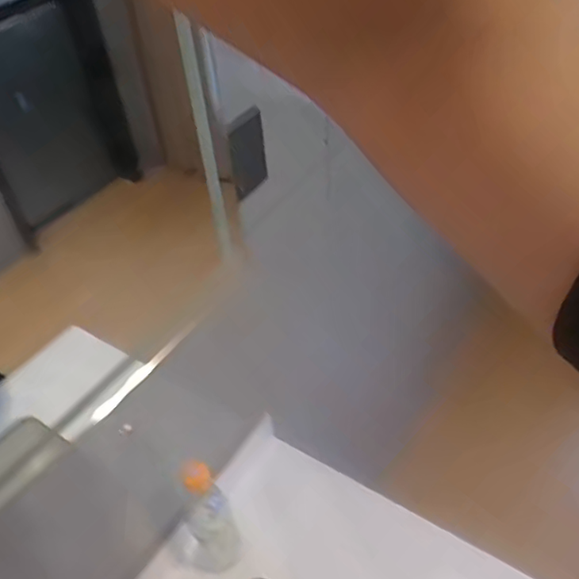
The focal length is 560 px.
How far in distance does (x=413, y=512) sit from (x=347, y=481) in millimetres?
98

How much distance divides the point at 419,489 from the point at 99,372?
573 millimetres

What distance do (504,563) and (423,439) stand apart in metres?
0.20

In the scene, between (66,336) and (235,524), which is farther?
(66,336)

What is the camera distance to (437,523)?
75.1 cm

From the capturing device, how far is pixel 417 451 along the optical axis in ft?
2.33

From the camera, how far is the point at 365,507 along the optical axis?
30.15 inches

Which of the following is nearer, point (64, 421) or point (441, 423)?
point (441, 423)

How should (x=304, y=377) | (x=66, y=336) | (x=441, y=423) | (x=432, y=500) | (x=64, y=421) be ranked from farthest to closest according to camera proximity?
1. (x=66, y=336)
2. (x=64, y=421)
3. (x=304, y=377)
4. (x=432, y=500)
5. (x=441, y=423)

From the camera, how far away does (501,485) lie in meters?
0.65

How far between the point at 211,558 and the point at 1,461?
0.41 meters

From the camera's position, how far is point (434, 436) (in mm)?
678

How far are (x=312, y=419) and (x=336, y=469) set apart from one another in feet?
0.26

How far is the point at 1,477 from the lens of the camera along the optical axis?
91.5 cm

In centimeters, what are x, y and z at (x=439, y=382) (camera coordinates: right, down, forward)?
(16.7, 10.4, 62.6)

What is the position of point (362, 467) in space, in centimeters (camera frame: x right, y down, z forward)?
(10.4, 25.3, 79.9)

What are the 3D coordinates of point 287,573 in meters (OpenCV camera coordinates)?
(-0.003, 0.364, 0.722)

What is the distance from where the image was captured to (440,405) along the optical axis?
2.118ft

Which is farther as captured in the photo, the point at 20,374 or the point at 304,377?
the point at 20,374

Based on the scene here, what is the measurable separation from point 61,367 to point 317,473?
0.50 m

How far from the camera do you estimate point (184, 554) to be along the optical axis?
74.6 centimetres

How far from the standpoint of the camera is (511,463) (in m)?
0.63

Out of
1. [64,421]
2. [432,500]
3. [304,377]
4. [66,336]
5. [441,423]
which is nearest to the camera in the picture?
[441,423]
